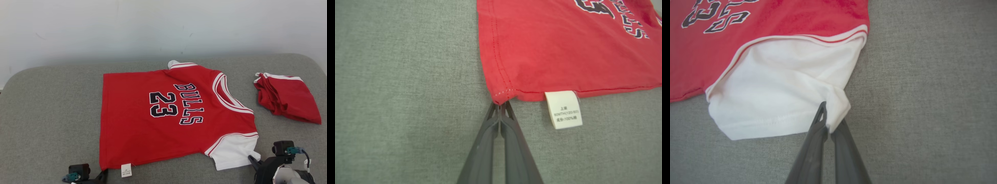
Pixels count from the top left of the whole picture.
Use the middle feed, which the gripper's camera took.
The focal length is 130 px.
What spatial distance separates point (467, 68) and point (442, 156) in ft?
0.22

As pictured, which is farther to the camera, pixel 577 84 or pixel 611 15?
pixel 611 15

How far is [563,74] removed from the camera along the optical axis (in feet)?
0.40

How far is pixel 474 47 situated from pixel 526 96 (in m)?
0.06

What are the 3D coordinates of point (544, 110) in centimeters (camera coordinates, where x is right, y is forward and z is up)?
(3.9, 10.5, -2.0)

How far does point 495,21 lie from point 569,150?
0.446 feet

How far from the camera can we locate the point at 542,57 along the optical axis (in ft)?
0.40

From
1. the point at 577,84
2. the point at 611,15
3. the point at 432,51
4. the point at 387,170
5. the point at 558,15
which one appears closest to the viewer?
the point at 387,170

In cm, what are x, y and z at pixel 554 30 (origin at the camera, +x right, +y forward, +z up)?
(6.3, 13.7, 6.4)

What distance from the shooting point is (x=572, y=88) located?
0.12 m

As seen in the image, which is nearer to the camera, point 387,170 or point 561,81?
point 387,170

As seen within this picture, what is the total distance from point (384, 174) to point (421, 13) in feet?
0.42

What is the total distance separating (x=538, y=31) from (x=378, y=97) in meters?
0.15

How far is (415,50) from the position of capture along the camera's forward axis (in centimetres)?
9.9

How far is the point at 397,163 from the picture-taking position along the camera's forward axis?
0.08 m

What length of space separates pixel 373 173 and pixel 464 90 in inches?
3.09

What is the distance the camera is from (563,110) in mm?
98

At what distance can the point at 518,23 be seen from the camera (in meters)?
0.13

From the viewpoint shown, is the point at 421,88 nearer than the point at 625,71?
Yes

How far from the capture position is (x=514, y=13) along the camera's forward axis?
0.433 ft

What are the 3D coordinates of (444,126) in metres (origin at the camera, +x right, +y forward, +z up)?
(-0.038, 0.088, -0.027)

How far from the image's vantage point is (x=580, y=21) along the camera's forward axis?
154mm

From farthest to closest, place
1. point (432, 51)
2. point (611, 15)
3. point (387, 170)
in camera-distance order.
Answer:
point (611, 15)
point (432, 51)
point (387, 170)
